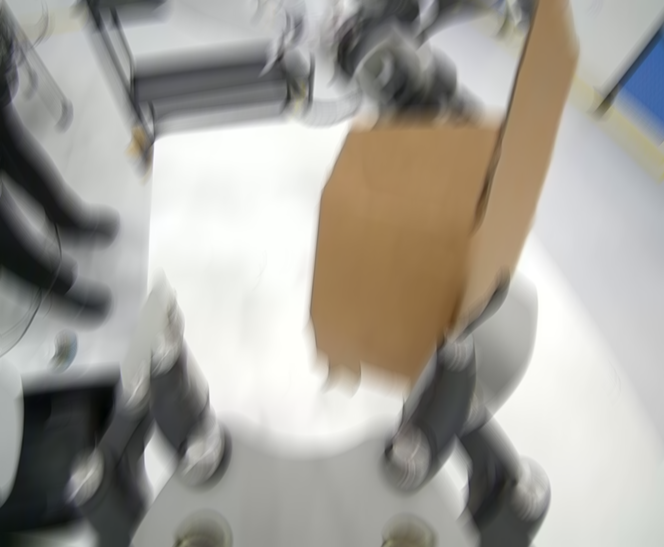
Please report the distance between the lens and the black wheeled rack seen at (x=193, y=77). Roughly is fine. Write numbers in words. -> one hundred eleven centimetres
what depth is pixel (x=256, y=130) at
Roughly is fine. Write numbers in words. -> fifty-four centimetres
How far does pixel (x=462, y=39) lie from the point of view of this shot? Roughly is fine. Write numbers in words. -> two hundred thirty-one centimetres
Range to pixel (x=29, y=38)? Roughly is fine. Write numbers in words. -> one hundred eighty-three centimetres
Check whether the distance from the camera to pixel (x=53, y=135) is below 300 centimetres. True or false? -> true
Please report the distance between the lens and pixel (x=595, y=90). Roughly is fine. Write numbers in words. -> two hundred eleven centimetres
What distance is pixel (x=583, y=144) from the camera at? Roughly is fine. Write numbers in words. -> one hundred seventy-eight centimetres
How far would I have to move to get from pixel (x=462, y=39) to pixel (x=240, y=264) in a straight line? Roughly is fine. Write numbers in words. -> three hundred four centimetres
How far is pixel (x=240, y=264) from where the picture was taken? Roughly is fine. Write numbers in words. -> thirty-nine centimetres
